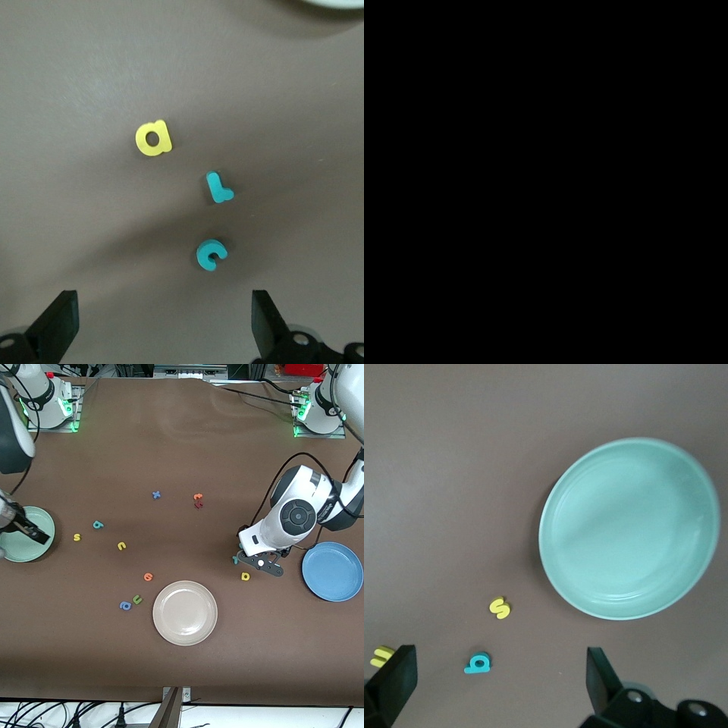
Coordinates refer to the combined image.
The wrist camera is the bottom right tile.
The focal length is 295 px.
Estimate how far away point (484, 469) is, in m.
0.31
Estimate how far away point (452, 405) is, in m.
0.30
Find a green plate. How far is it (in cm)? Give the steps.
Pixel: (629, 527)
Edge pixels: (561, 596), (696, 462)
Size in pixels = √((696 - 561)² + (596 - 462)²) = 190 px
True size ≈ 19.8 cm
Distance from the camera = focal length × true size / size in pixels = 295 × 19.8 / 190 = 30.7 cm
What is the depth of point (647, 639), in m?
0.37
